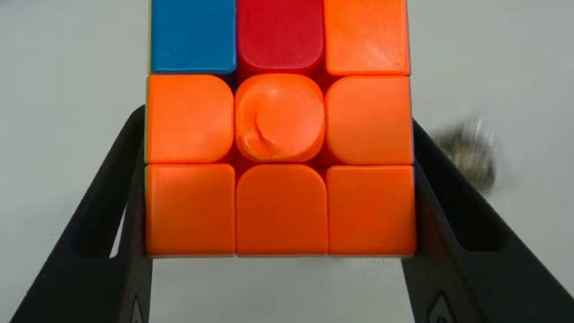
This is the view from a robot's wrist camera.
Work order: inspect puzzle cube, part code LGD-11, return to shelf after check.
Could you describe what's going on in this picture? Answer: A puzzle cube with glossy plastic tiles is held between two black gripper fingers above a plain, pale grey surface. Most of the visible tiles are orange, with one blue and one red in the top row. A blurry greyish-brown object sits off to the right, partly behind a finger.
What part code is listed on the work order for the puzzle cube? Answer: LGD-11
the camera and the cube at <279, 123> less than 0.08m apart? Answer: No
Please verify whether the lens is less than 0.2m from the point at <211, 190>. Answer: Yes
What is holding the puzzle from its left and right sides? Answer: Two black gripper fingers
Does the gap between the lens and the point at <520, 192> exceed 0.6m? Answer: No
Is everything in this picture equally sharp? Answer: No, the colourful tiles in the middle are fairly clear, but the small greyish-brown thing on the right is blurry.
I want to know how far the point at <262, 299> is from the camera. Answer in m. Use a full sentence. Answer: From the lens, the point at <262, 299> is about 0.283m away.
